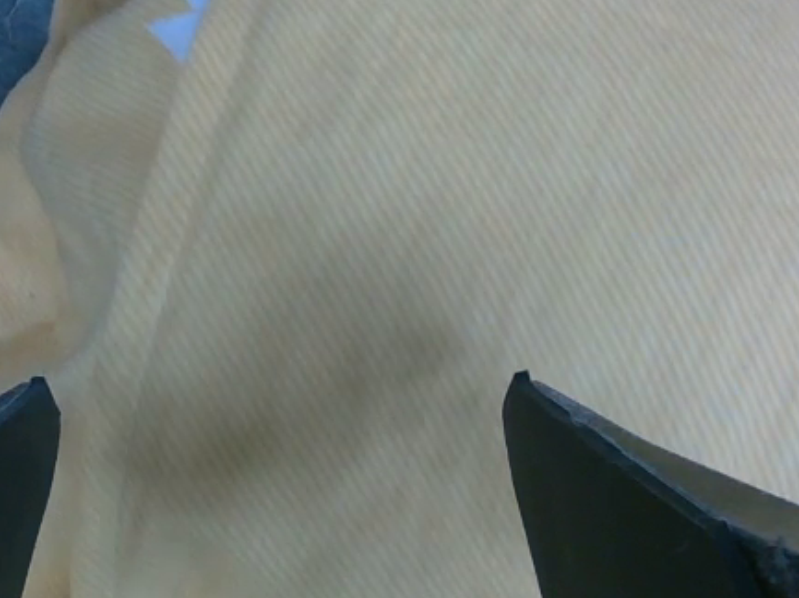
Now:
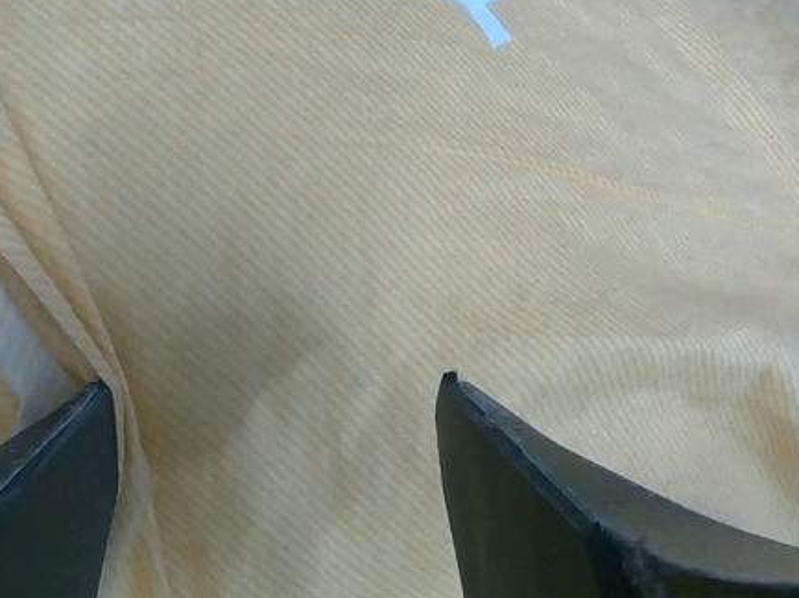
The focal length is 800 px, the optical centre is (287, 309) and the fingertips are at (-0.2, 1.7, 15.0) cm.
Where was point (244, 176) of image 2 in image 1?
[789, 117]
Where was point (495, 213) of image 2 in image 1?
out of view
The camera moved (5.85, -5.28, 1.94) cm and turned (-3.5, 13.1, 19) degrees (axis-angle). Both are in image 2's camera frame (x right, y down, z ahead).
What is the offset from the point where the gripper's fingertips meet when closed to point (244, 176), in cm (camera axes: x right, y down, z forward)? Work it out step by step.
Same point in image 1: (789, 117)
Lens distortion: small
Corrected for the turn = (789, 117) rotated by (3.5, -13.1, -19) degrees = (486, -27)
Shift in x = 486 - 244 = 242 px
Pixels from centre = 486 - 287 = 199 px
Depth = (focal length * move right - pixels from centre * move ahead) / shift = (800 * 5.85 - 199 * 1.94) / 242 = (4680 - 386.06) / 242 = 4293.94 / 242 = 17.7 cm
Right of the camera = (x - centre x) * depth / focal length = (244 - 287) * 17.7 / 800 = -1.0 cm
Down from the camera = (y - centre y) * depth / focal length = (176 - 309) * 17.7 / 800 = -2.9 cm
From the fingertips = (right, down, depth) - fingertips = (-1.0, -2.9, 17.7) - (-0.2, 1.7, 15.0) = (-0.8, -4.6, 2.7) cm
Would closing now pinch that exact spot? no
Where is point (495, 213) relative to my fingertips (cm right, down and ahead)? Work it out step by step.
Same point in image 1: out of view, so can't triangulate
Depth by eye ~ 20.1 cm
Right of the camera = (x - centre x) * depth / focal length = (495 - 287) * 20.1 / 800 = 5.2 cm
Down from the camera = (y - centre y) * depth / focal length = (213 - 309) * 20.1 / 800 = -2.4 cm
From the fingertips = (right, down, depth) - fingertips = (5.2, -2.4, 20.1) - (-0.2, 1.7, 15.0) = (5.4, -4.1, 5.1) cm
Would closing now pinch that exact spot? no
